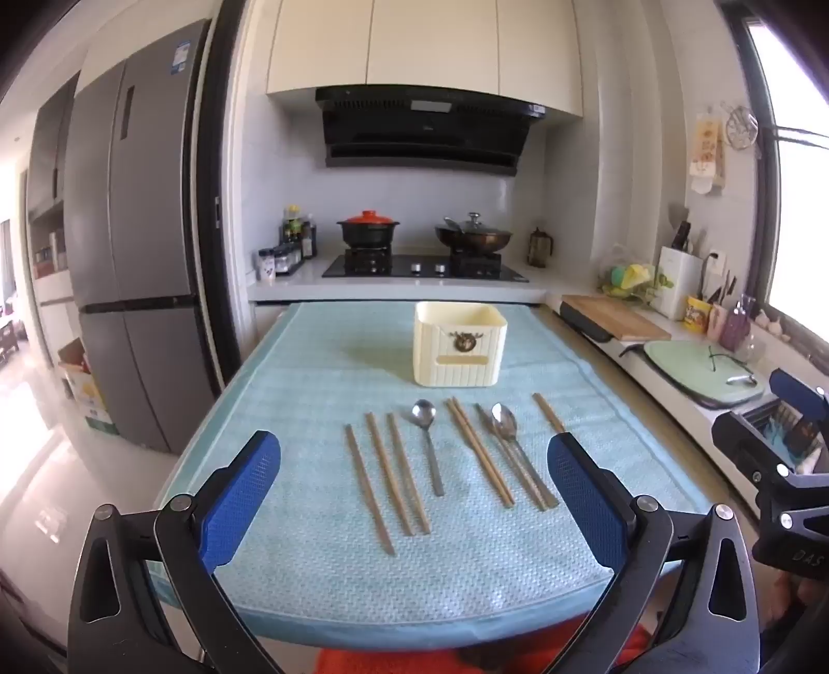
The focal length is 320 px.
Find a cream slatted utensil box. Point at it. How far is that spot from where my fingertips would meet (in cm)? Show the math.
Where the fingertips would meet: at (411, 426), depth ≈ 13.1 cm
Cream slatted utensil box: at (459, 338), depth ≈ 54.3 cm
Ahead = object depth - fingertip depth = 54.3 - 13.1 = 41.2 cm
Right of the fingertips ≈ 8.1 cm
Down from the fingertips ≈ -4.3 cm
Distance = √(ahead² + right² + down²) = √(41.2² + 8.1² + (-4.3)²) = 42.2 cm
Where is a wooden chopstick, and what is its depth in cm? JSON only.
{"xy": [410, 483], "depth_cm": 38.1}
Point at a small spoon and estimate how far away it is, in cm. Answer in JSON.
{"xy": [505, 422], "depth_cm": 47.3}
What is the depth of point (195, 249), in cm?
81.7
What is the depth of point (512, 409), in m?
0.531
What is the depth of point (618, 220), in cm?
101.2
